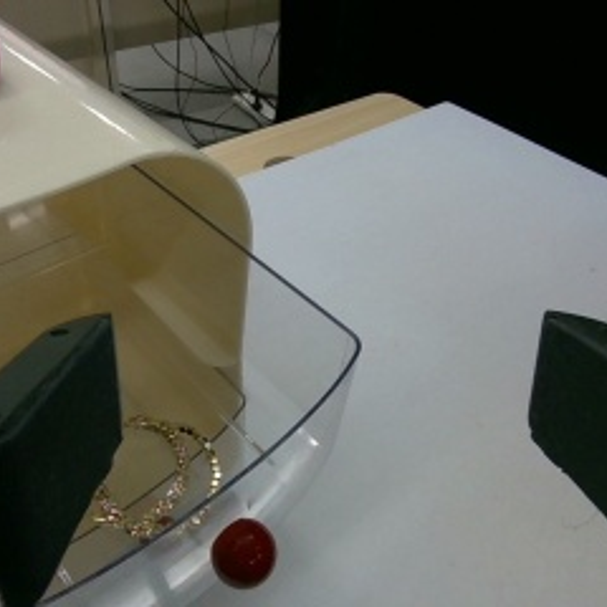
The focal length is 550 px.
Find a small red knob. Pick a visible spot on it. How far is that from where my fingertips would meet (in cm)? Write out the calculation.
Where the fingertips would meet: at (329, 340), depth ≈ 11.4 cm
Small red knob: at (244, 552), depth ≈ 13.8 cm
Forward = object depth − fingertip depth = 13.8 − 11.4 = 2.4 cm
Right of the fingertips ≈ -1.9 cm
Down from the fingertips ≈ 5.5 cm
Straight-line distance = √(forward² + right² + down²) = √(2.4² + (-1.9)² + 5.5²) = 6.3 cm
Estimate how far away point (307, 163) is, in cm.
56.2
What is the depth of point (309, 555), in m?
0.279
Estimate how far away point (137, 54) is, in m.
1.825
